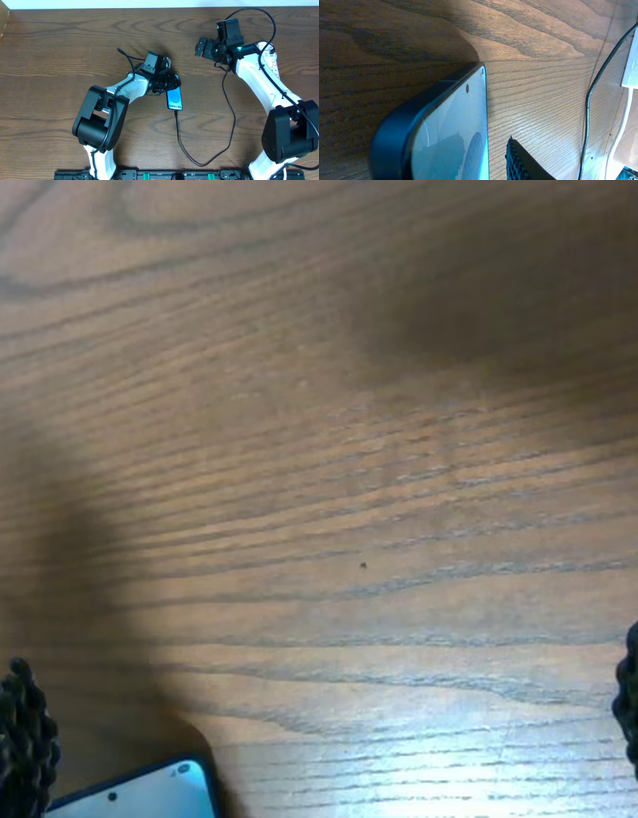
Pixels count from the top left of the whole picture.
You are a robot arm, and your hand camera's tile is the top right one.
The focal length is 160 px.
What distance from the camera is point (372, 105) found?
69 mm

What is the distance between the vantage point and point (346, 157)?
67 millimetres

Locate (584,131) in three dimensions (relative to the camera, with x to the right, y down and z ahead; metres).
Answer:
(0.161, 0.064, 0.247)

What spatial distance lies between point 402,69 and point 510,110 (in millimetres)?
84

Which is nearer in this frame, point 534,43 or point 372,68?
point 372,68

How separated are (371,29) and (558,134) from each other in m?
0.201

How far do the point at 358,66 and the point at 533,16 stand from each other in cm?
11.2

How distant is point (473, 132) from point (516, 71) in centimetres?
5.7

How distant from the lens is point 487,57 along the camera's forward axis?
10.1 centimetres

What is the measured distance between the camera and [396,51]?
0.070 meters

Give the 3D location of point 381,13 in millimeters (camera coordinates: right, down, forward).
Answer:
(-39, -30, 64)

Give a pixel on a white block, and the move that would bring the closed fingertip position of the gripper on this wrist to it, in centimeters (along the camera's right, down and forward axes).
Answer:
[631,70], offset (28.7, -7.1, 20.7)

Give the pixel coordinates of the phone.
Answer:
(443, 135)

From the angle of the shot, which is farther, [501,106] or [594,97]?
[594,97]

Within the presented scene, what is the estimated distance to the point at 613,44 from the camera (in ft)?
0.783

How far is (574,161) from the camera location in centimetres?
24.8

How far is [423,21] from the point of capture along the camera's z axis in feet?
0.241

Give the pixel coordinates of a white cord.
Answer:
[614, 145]

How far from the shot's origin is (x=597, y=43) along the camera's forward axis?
0.200 meters

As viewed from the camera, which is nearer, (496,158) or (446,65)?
(446,65)
